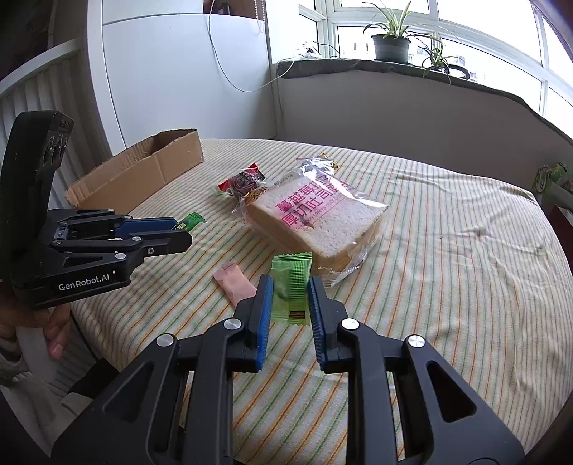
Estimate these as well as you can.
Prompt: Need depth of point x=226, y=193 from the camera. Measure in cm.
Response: about 28.1 cm

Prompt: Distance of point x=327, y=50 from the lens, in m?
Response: about 1.001 m

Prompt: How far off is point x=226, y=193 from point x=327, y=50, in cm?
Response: about 128.9 cm

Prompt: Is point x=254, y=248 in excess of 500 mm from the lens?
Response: no

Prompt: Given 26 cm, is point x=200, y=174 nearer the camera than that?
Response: no

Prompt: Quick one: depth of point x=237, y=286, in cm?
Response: about 16.1 cm

